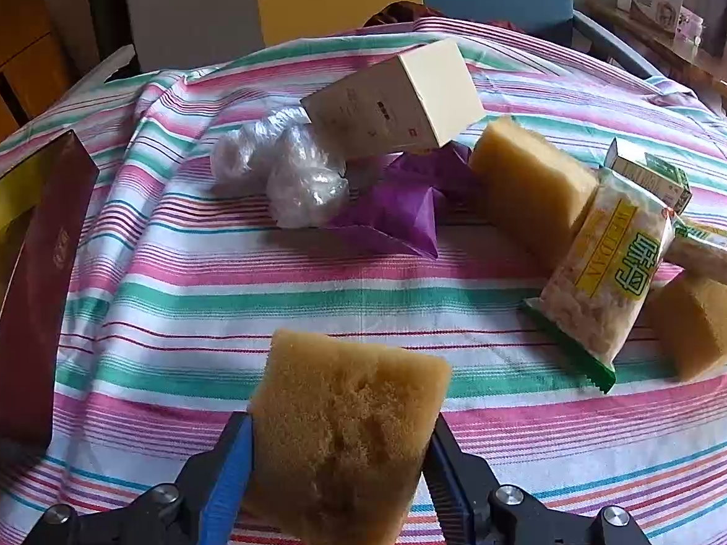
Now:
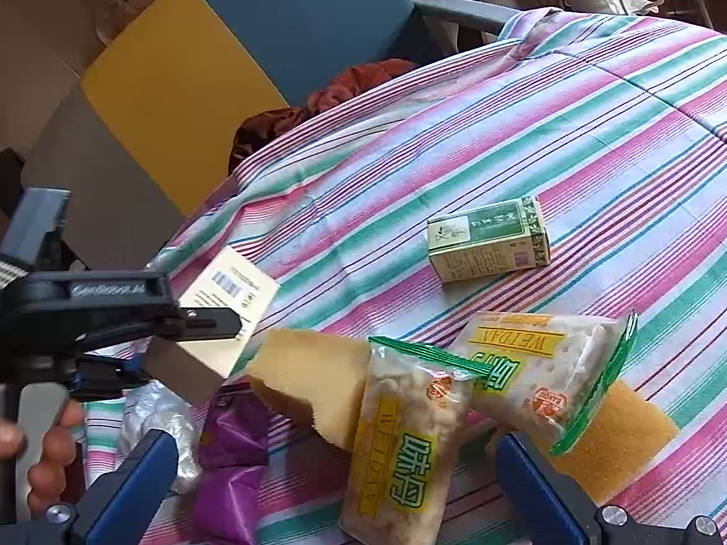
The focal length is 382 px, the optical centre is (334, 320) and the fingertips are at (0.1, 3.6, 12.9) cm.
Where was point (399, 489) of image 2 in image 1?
[625, 274]
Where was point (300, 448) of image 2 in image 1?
[466, 230]
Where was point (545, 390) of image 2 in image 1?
out of view
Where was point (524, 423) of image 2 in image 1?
[712, 267]
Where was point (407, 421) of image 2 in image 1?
[639, 225]
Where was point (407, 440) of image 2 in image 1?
[639, 238]
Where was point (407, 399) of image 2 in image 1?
[642, 211]
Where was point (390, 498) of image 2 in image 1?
[613, 280]
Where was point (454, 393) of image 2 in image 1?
[669, 227]
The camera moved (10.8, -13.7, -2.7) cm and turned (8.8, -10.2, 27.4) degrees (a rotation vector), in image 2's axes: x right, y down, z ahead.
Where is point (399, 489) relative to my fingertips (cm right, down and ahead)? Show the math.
Match in image 1: (625, 274)
Lens distortion: too large to triangulate
Estimated depth ~ 14.7 cm
Right of the camera ~ 2.7 cm
Down from the camera ~ 7.0 cm
Offset = (right, down, depth) - fingertips = (2.7, 7.0, 14.7) - (0.1, 3.6, 12.9) = (2.6, 3.4, 1.8) cm
Between the fingers? no
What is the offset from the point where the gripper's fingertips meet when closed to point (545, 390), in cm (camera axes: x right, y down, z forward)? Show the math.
Match in image 1: out of view, so can't triangulate
Estimated depth ~ 11.2 cm
Right of the camera ~ 7.0 cm
Down from the camera ~ 2.3 cm
Offset = (right, down, depth) - fingertips = (7.0, 2.3, 11.2) - (0.1, 3.6, 12.9) = (6.9, -1.3, -1.7) cm
Between the fingers? no
